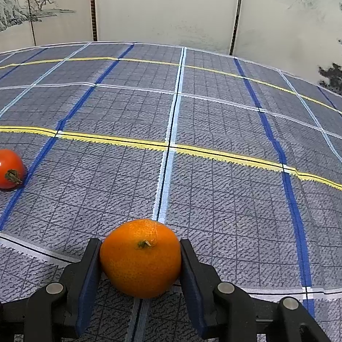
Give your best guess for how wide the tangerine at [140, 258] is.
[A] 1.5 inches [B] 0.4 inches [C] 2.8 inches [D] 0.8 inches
A
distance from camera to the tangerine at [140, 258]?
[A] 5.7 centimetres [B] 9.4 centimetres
B
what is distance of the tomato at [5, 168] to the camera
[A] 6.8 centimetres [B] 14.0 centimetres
B
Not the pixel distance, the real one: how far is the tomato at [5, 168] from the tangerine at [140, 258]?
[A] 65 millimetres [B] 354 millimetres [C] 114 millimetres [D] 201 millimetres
C
